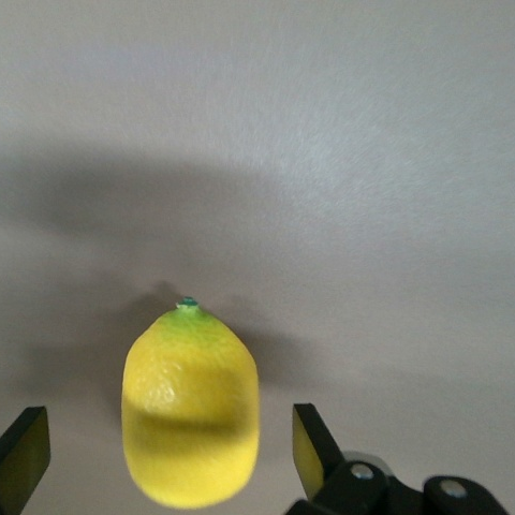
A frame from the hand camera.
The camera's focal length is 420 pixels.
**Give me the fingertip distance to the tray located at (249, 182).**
No tray in view, so I can't say.

**Q: in the gripper's own frame, how should the end effector translate to align with the lemon located at (191, 406)?**
Approximately 8 mm right and 11 mm up.

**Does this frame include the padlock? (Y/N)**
N.

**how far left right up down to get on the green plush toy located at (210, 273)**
I can't tell, because I don't see any green plush toy.

